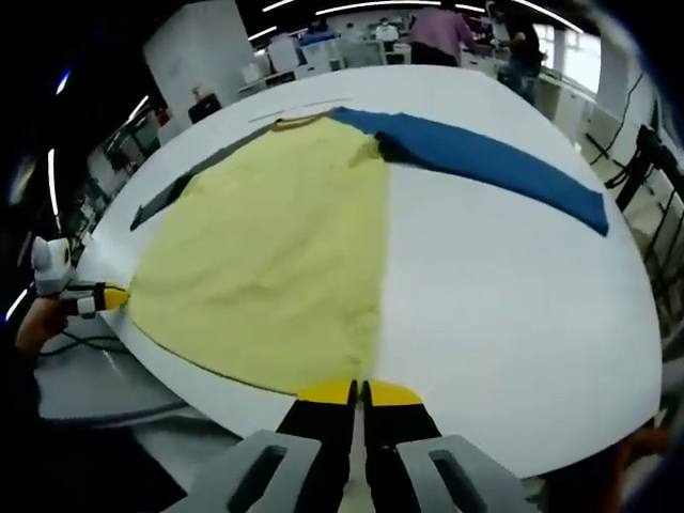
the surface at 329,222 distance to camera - 0.18 metres
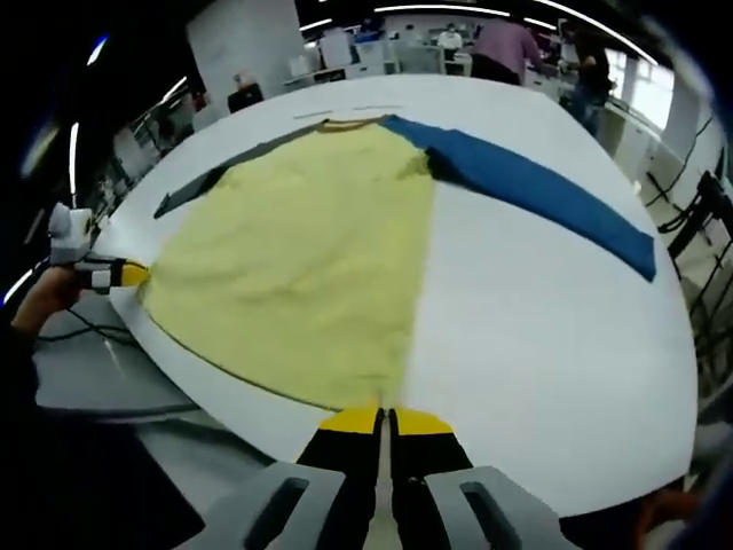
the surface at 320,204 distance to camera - 0.22 metres
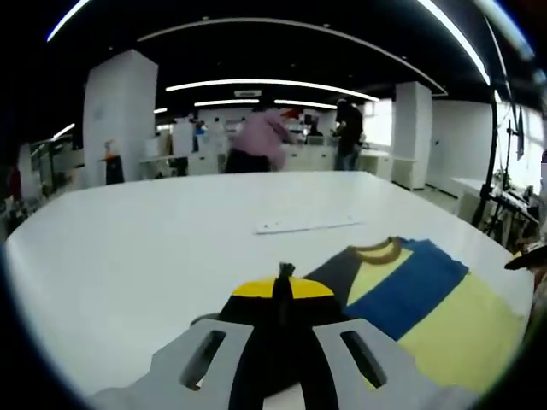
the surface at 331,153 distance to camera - 2.44 metres
